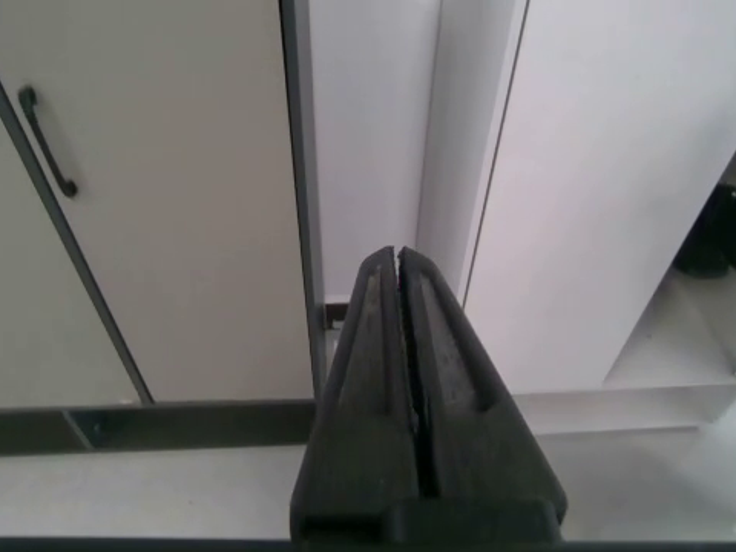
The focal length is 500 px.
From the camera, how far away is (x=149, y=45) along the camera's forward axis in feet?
1.376

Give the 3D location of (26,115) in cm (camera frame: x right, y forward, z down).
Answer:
(-30.7, 44.0, -14.4)

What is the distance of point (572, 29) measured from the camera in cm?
42.9

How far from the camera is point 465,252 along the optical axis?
0.574 metres

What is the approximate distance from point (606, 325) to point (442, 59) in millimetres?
420

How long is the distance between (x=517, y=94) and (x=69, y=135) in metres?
0.420

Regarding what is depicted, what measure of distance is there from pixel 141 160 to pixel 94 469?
1.913ft

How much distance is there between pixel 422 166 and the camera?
2.660ft

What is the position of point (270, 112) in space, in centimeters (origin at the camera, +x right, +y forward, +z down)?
(-9.1, 46.4, -15.2)

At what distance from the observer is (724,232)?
702 millimetres

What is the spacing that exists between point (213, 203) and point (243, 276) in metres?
0.099

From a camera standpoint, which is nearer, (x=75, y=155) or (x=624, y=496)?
(x=75, y=155)

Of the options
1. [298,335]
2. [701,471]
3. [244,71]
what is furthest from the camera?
[701,471]

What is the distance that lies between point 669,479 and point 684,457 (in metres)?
0.056

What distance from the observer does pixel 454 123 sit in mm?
603

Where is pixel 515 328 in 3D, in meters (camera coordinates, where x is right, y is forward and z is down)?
(0.197, 0.671, 0.071)

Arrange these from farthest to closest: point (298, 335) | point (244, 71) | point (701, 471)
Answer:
point (701, 471) → point (298, 335) → point (244, 71)

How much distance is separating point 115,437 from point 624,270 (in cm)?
80.9

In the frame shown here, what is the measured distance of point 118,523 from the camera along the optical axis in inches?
29.16

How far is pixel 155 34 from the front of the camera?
1.359ft

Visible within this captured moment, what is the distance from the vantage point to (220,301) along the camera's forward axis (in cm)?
59.8

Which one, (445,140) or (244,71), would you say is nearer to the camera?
(244,71)

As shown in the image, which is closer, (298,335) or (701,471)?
(298,335)
